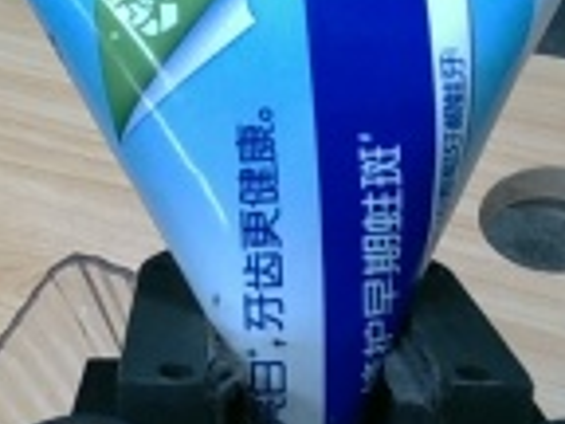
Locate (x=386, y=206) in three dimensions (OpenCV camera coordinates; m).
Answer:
(0.010, 0.000, 0.082)

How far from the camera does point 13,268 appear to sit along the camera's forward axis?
0.33 meters

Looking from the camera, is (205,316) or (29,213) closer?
(205,316)

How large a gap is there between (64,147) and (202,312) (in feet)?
0.98

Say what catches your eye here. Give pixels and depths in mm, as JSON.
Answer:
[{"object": "blue-and-white tube", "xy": [311, 111], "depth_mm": 79}]

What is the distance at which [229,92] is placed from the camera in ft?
0.26

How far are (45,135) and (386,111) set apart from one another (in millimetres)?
321

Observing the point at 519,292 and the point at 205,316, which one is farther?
the point at 519,292

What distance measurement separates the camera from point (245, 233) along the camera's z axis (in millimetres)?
82

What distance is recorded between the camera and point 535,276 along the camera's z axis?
29.2cm

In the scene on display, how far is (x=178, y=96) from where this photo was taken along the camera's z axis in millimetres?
79

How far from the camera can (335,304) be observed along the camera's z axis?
84mm

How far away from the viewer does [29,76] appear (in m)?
0.41

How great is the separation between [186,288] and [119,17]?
0.100 ft

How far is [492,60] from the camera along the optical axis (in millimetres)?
81

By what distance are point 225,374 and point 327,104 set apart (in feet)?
0.09

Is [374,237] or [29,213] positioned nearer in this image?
[374,237]

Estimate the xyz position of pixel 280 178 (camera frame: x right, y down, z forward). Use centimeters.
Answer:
(0.0, -0.3, 8.1)
